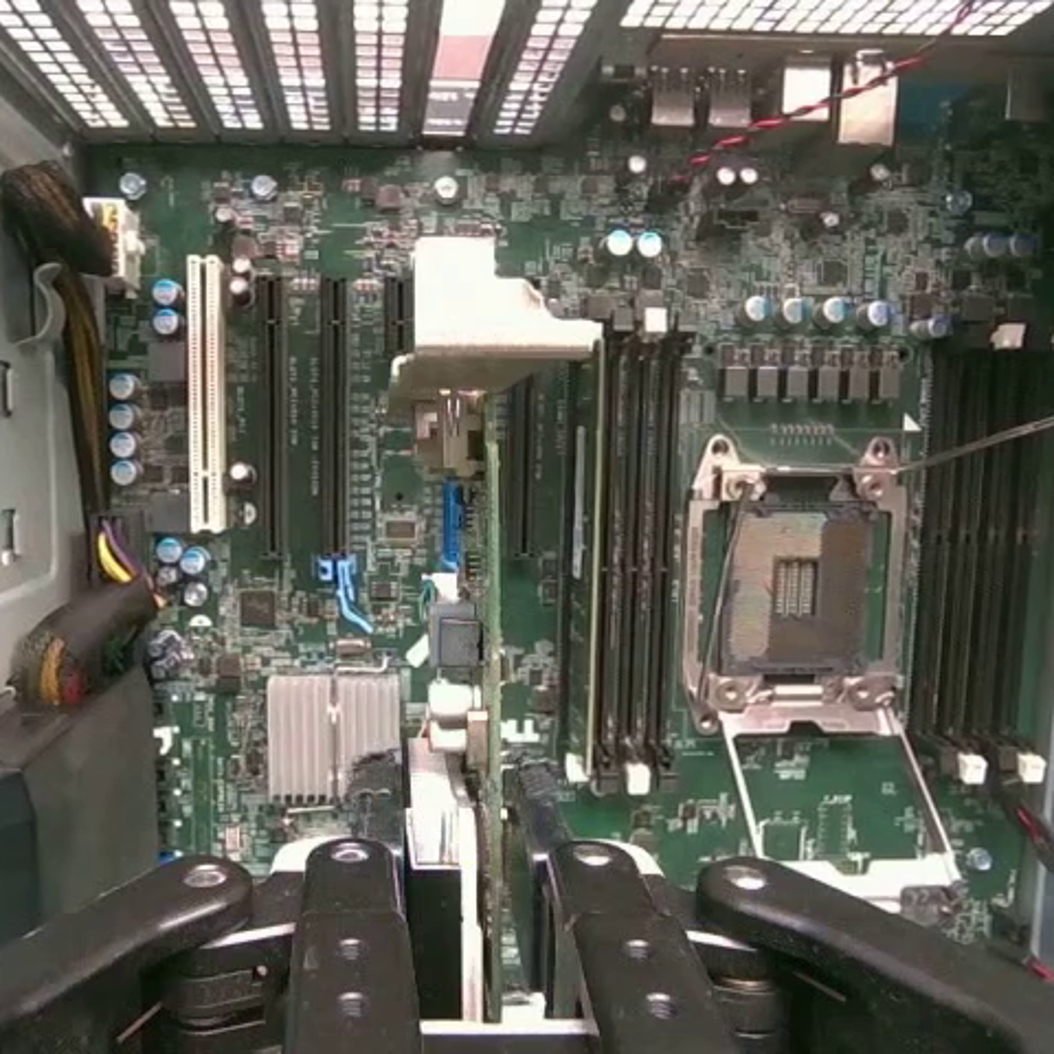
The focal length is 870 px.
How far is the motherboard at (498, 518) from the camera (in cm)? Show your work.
Real size ≈ 31.1 cm
Endpoints: (110, 518), (1044, 518)
Size in the image = 1044 - 110 = 934 px
Depth = focal length · real size / size in the image = 870 · 31.1 / 934 = 29.0 cm
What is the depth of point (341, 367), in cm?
27.3
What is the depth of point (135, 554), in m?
0.252
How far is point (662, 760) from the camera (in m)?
0.284
